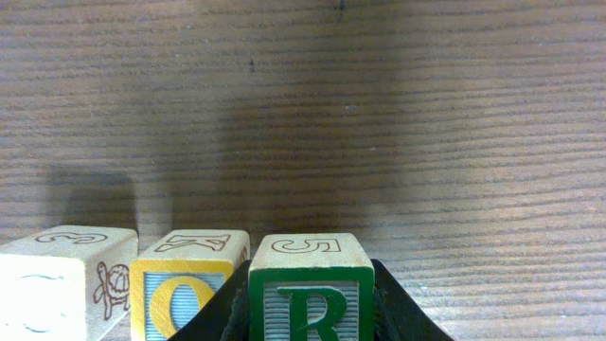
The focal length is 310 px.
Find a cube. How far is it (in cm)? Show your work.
Pixel: (312, 270)
Edges: (249, 287), (373, 287)
Span in pixels = 373 − 249 = 124 px
Actual span ≈ 3.0 cm
Depth = focal length × actual span ÷ span in pixels = 310 × 3.0 ÷ 124 = 7.5 cm
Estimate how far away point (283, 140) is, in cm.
11.3
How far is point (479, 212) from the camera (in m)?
0.12
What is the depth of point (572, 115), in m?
0.12
